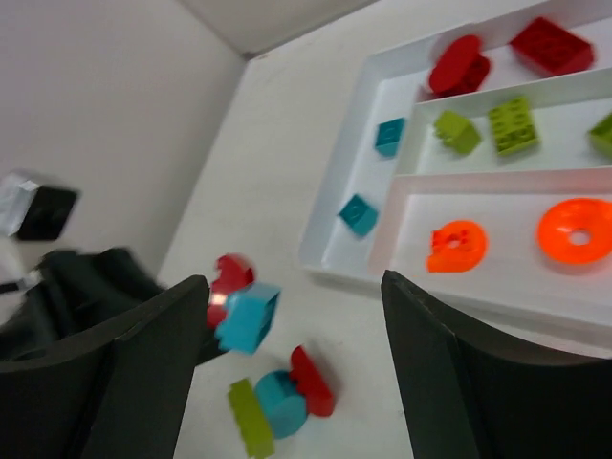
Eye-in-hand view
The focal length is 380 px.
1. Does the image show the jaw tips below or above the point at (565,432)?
above
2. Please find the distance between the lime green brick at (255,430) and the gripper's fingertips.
23.3 centimetres
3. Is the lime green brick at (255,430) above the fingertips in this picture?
no
